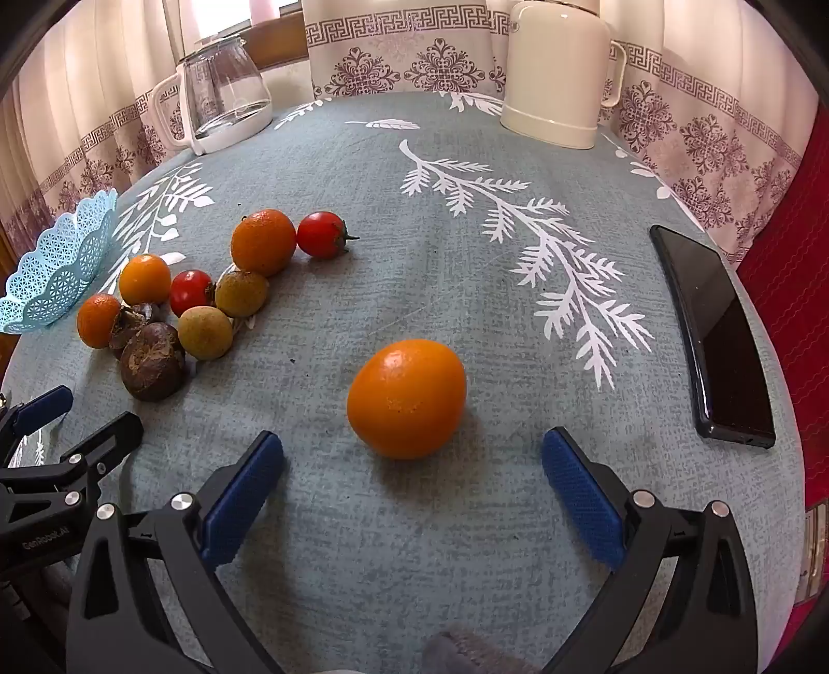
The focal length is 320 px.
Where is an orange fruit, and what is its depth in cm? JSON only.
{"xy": [407, 396], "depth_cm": 9.0}
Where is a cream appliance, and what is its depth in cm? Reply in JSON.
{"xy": [571, 97], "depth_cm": 24.0}
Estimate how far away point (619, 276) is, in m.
0.156
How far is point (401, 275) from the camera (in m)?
0.159
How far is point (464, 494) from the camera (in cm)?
9.8
